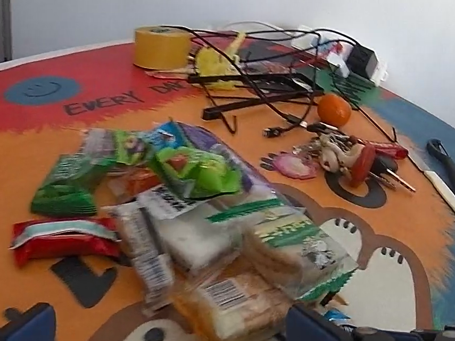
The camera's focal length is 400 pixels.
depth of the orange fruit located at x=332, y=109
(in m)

0.440 m.

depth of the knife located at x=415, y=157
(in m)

0.427 m.

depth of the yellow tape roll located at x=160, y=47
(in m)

0.505 m.

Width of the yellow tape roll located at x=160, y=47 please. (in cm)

roughly 7.7 cm

